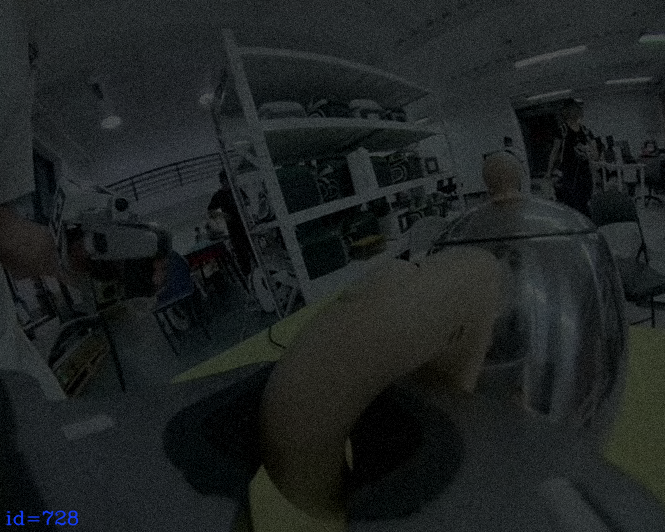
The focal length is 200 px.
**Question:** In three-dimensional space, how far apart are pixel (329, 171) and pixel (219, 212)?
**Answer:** roughly 185.8 centimetres

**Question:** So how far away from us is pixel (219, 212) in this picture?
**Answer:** roughly 233.0 centimetres

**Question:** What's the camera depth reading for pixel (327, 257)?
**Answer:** roughly 112.4 centimetres

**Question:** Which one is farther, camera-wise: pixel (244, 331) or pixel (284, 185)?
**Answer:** pixel (244, 331)

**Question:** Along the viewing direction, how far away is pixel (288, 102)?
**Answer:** roughly 100.0 centimetres

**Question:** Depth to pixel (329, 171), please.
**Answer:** roughly 112.3 centimetres

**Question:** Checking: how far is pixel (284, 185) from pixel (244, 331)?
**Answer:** roughly 121.8 centimetres

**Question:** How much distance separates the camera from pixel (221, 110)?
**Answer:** roughly 103.8 centimetres

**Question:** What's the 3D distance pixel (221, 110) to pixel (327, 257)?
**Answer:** roughly 118.7 centimetres

